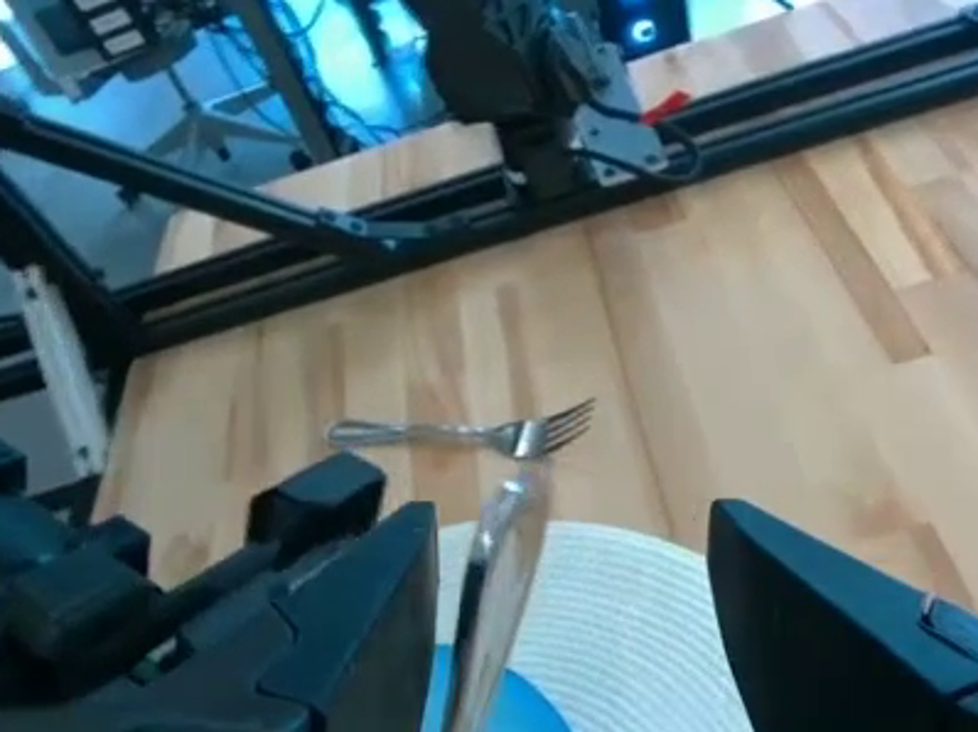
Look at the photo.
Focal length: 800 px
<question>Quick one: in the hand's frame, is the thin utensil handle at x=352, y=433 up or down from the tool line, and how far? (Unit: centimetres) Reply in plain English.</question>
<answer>Shift 14.1 centimeters down.</answer>
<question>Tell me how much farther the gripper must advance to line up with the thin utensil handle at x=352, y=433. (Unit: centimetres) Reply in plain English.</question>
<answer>About 38.3 centimeters along the axis.</answer>
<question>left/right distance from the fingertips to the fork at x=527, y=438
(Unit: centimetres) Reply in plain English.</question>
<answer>Just about 0.4 centimeters to the left.</answer>
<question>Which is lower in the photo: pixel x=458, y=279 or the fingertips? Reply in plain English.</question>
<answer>The fingertips are lower in the photo.</answer>
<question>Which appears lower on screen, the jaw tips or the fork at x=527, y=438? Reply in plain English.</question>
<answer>The jaw tips are lower in the picture.</answer>
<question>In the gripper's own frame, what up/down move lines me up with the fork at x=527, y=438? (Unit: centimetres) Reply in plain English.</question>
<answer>The gripper should go 12.8 centimeters down.</answer>
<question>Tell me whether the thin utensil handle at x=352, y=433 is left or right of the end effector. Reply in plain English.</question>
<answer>My answer: left.</answer>
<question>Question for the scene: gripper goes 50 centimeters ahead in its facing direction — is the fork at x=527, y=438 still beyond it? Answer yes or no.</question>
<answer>no</answer>
